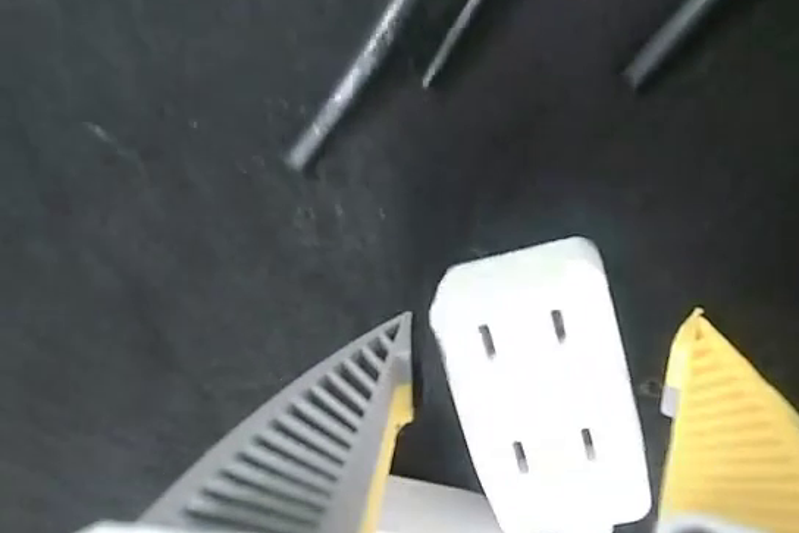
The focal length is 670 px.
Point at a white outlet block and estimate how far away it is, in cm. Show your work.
Location: (523, 320)
Opposite edges: (461, 421), (630, 379)
Apparent span = √((630 - 461)² + (421 - 379)²) = 174 px
Physical span ≈ 2.8 cm
Depth = focal length × physical span / apparent span = 670 × 2.8 / 174 = 10.8 cm
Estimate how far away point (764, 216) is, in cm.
11.7
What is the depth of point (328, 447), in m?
0.092
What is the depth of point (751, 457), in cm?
8.9
